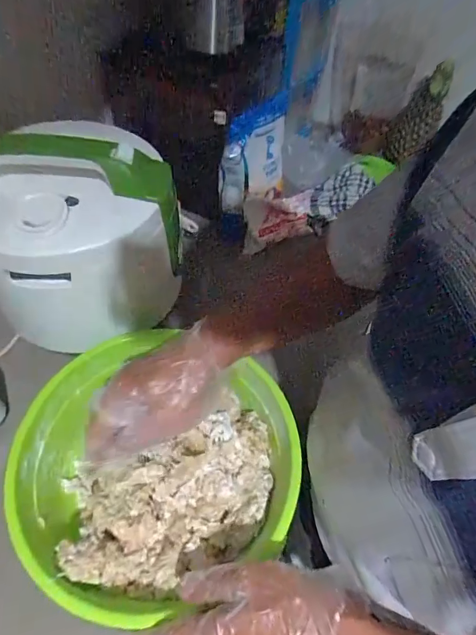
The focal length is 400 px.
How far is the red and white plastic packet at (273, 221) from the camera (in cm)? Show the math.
Opposite edges: (244, 221), (309, 221)
True span ≈ 12.4 cm
Span in pixels = 309 - 244 = 65 px
Distance = focal length * true span / span in pixels = 400 * 12.4 / 65 = 76.3 cm
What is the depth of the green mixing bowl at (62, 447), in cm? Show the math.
Opposite edges: (151, 329), (151, 625)
True span ≈ 34.4 cm
Span in pixels = 625 - 329 = 296 px
Distance = focal length * true span / span in pixels = 400 * 34.4 / 296 = 46.5 cm
